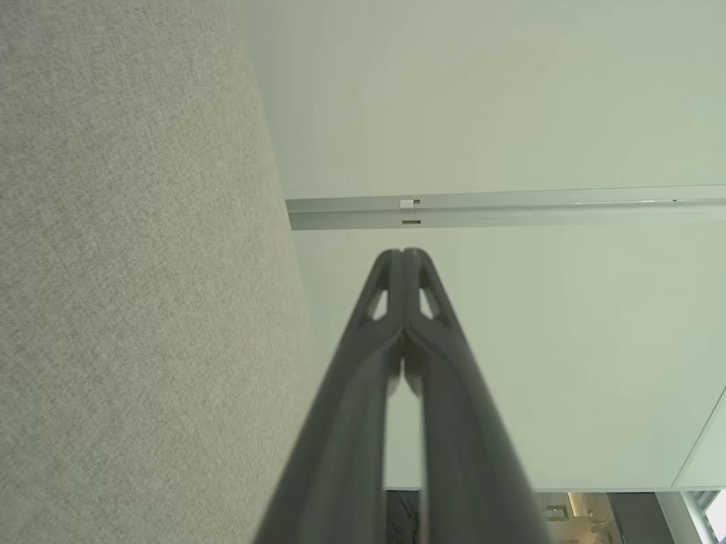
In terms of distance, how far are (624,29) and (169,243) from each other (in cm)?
67.6

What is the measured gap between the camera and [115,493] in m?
0.217

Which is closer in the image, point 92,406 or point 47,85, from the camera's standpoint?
point 47,85

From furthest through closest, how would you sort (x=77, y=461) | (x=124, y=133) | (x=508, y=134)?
(x=508, y=134), (x=124, y=133), (x=77, y=461)

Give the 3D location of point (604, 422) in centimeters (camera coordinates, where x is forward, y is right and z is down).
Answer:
(106.8, 59.2, 36.9)

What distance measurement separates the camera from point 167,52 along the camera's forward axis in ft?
0.818

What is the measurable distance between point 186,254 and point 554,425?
1.077m

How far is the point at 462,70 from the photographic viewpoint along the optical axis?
0.658m

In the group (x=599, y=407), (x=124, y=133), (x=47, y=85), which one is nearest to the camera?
(x=47, y=85)

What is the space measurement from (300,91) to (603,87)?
47.8 centimetres

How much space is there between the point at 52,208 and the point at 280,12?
583 millimetres

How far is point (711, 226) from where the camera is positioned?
2.444 ft

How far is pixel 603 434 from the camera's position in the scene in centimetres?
109.5

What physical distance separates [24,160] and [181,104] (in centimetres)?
11.7

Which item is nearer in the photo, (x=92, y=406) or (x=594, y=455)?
(x=92, y=406)

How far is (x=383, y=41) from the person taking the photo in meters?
0.644

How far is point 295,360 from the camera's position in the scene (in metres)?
0.486

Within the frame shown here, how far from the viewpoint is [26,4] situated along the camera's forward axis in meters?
0.161

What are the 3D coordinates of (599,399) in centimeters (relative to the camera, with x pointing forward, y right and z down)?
(102.3, 55.8, 30.1)

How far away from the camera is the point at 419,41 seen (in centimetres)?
63.9

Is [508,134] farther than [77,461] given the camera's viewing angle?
Yes

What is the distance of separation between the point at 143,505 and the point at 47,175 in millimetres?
168

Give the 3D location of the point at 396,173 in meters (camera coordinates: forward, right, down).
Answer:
(0.775, 0.061, -0.178)
